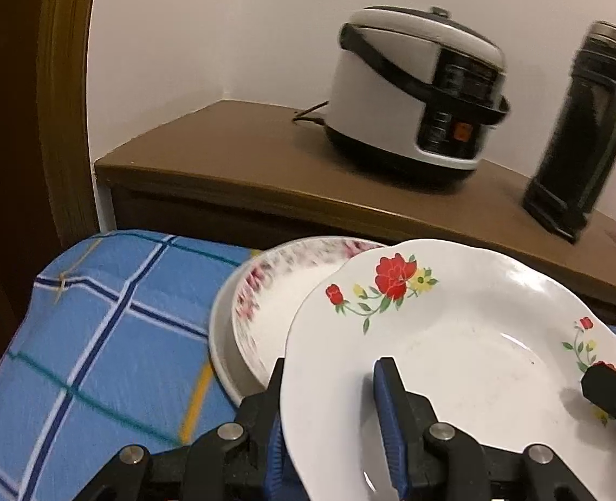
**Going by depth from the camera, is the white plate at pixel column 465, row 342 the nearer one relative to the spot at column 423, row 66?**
yes

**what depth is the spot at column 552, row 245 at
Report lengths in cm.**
33.4

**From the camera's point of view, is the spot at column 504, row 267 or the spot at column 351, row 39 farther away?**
spot at column 351, row 39

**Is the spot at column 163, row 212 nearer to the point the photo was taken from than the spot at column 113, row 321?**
no

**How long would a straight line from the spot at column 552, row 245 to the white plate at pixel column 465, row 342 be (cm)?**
30.0

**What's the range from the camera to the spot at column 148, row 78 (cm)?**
35.6

